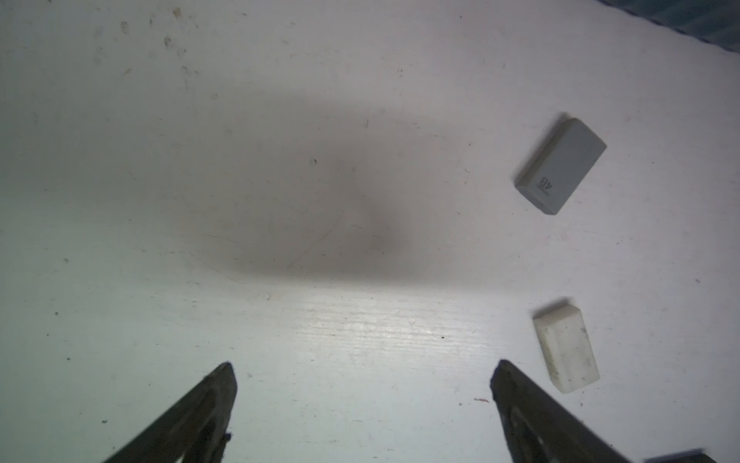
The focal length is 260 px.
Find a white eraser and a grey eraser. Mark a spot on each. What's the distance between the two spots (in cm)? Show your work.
White eraser: pixel (559, 326), depth ≈ 15.1 cm
Grey eraser: pixel (574, 148), depth ≈ 14.0 cm
Offset in the image plane ≈ 9.4 cm
Depth offset = 15.1 - 14.0 = 1.1 cm
Total distance = sqrt(offset in the image plane^2 + depth offset^2) = sqrt(9.4^2 + 1.1^2) = 9.5 cm
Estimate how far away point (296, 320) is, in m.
0.153
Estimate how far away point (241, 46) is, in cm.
13.6
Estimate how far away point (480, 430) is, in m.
0.166
